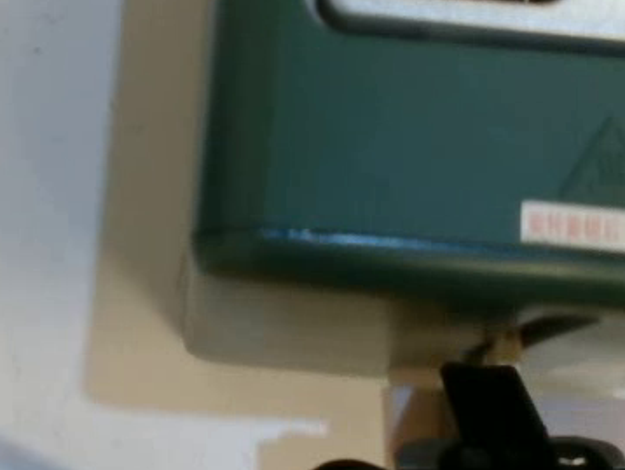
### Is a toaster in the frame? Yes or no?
yes

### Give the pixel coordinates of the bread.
can't see any bread

